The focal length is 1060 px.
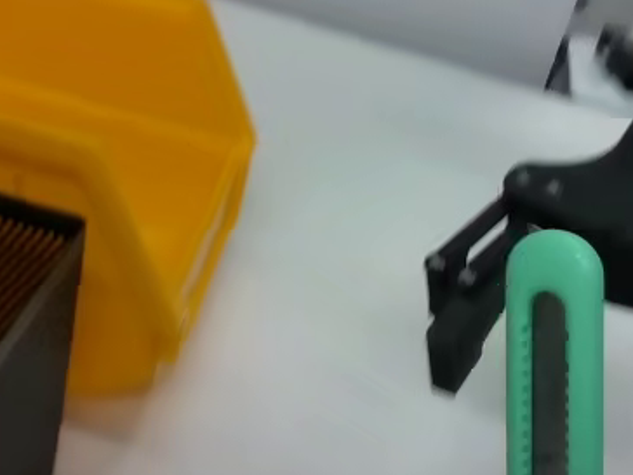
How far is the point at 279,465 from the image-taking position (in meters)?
0.400

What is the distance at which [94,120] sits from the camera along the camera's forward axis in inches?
18.22

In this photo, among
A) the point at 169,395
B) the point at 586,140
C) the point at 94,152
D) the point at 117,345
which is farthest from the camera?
the point at 586,140

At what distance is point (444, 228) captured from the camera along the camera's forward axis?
56.6 centimetres

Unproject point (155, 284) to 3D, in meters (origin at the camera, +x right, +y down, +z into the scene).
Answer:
(-0.053, 0.016, 0.349)

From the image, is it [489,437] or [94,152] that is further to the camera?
[489,437]

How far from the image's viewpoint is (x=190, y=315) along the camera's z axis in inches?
15.77

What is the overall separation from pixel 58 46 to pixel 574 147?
14.25 inches

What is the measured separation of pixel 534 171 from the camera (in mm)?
385

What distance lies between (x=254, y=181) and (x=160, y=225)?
0.334 feet

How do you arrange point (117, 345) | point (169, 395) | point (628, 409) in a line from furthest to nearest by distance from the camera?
point (628, 409)
point (169, 395)
point (117, 345)

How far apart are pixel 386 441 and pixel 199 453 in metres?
0.077

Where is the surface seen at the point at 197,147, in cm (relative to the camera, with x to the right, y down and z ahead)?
(-5.2, -4.0, 46.2)

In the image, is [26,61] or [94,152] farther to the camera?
[26,61]

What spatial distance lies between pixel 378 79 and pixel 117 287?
383 mm

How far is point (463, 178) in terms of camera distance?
0.616m

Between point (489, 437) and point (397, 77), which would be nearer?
point (489, 437)

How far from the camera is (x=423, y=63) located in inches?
29.14

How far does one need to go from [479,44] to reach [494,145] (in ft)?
0.494

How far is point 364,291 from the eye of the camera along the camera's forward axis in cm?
50.4

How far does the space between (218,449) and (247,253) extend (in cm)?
13.0

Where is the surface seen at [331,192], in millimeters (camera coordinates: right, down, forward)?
(8, -24, 571)

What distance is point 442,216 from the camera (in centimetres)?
57.6
